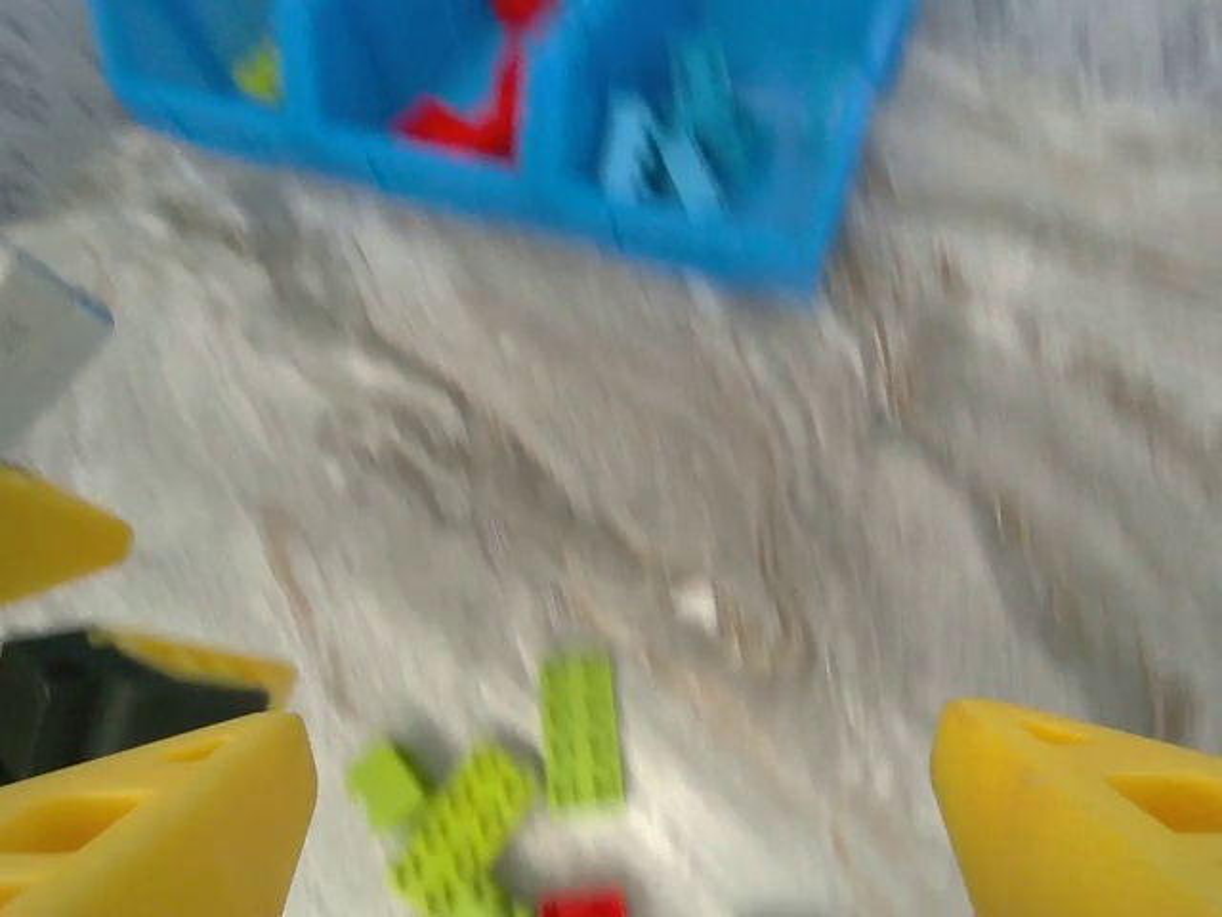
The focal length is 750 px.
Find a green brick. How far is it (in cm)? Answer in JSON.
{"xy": [583, 753], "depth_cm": 31.0}
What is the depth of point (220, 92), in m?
0.527
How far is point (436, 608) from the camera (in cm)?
35.4
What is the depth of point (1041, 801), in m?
0.072
